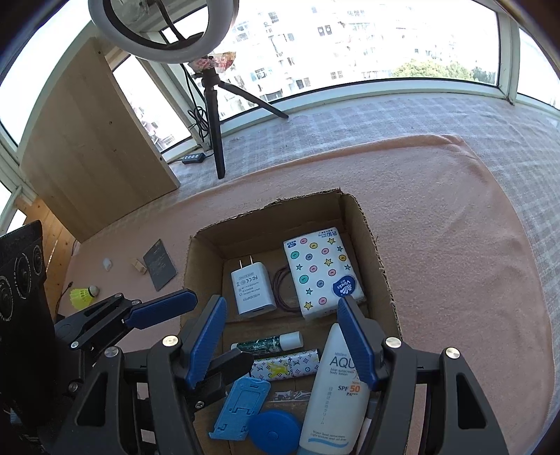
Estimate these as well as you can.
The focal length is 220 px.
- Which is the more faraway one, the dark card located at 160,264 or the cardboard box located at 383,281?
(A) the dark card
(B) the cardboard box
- (A)
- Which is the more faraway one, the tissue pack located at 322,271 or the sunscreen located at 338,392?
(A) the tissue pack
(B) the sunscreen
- (A)
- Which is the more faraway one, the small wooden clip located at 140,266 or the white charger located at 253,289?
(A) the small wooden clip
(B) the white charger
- (A)
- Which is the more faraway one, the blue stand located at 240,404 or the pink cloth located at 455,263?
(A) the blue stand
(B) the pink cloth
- (B)
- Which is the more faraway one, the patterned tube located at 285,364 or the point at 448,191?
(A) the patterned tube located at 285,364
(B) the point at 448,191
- (B)
